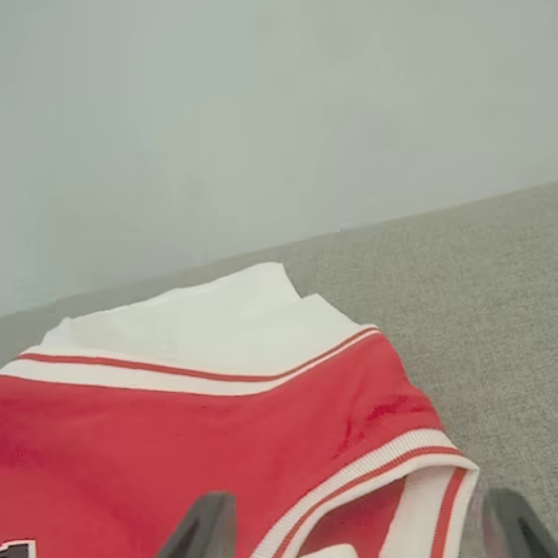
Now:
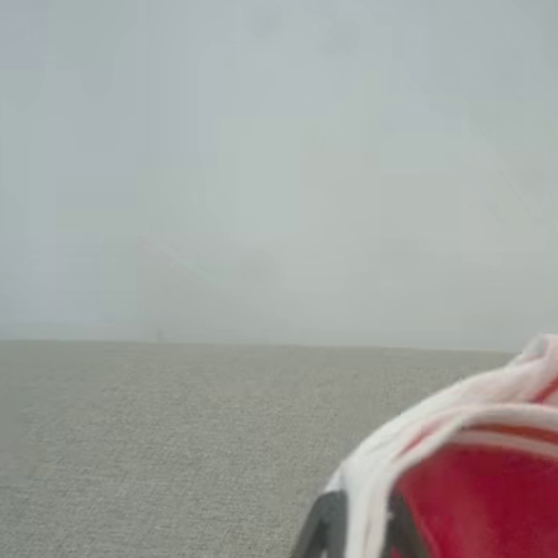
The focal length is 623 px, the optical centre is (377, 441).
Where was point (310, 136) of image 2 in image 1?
[200, 16]
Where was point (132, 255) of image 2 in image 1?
[47, 210]
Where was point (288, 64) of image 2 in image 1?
out of view
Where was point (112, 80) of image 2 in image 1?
out of view
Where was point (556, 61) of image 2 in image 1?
out of view
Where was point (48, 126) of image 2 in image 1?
out of view
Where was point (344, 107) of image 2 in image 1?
out of view
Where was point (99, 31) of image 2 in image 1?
out of view
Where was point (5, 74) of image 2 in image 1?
out of view
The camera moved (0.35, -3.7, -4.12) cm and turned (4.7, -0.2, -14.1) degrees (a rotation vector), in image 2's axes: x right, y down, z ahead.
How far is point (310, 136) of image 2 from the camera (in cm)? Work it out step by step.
Same point in image 1: (200, 16)
Lens distortion: too large to triangulate
Estimated depth: about 47.9 cm
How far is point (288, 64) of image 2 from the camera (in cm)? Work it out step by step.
Same point in image 1: out of view, so can't triangulate
Estimated depth: about 45.1 cm
